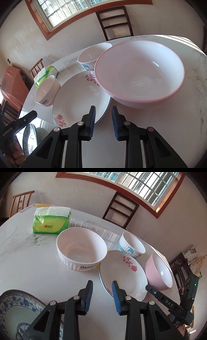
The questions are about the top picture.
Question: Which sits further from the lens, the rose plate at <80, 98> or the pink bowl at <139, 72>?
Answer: The rose plate is deeper.

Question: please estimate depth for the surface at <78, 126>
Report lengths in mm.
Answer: Looks like 72 millimetres.

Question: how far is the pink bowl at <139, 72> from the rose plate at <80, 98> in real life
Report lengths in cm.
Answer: Straight line: 16.1 centimetres.

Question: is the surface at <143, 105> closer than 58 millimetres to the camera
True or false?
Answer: False

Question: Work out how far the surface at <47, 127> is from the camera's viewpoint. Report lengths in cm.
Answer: 18.7 centimetres, roughly.

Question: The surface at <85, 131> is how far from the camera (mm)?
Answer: Somewhere near 68 millimetres.

